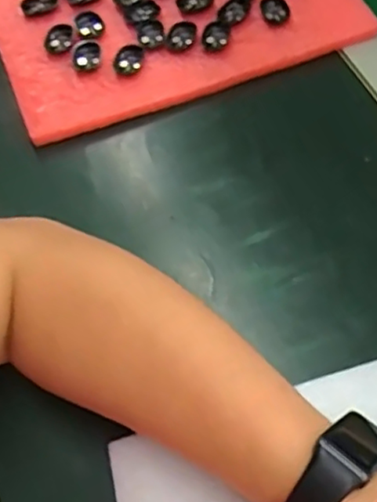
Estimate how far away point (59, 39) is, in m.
0.440
